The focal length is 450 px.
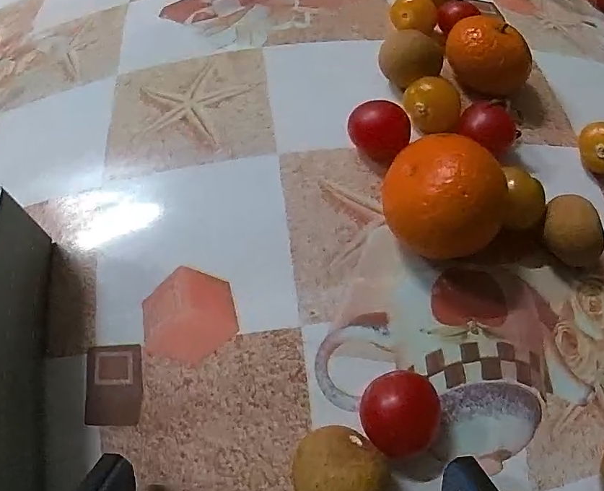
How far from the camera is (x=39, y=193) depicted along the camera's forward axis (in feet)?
0.511

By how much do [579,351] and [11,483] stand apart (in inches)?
7.21

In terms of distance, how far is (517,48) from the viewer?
151mm

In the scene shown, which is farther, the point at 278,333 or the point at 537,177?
the point at 537,177

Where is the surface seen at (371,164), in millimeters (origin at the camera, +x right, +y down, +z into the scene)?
(25, -29, 156)

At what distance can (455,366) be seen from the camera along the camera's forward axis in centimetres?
12.6

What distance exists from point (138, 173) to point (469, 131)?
0.120 metres

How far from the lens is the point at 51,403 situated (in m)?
0.121

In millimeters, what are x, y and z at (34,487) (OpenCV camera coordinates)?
(-82, 69, 102)

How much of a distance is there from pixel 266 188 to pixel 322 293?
42 mm

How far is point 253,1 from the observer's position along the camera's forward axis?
202 millimetres

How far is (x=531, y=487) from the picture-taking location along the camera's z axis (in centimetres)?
10.9

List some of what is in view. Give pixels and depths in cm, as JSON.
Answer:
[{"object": "checkered glossy tablecloth", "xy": [203, 222], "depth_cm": 14.7}]

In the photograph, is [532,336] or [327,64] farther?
[327,64]

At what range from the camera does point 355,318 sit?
0.435ft

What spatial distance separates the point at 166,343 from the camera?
5.10 inches

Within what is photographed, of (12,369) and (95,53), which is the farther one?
(95,53)
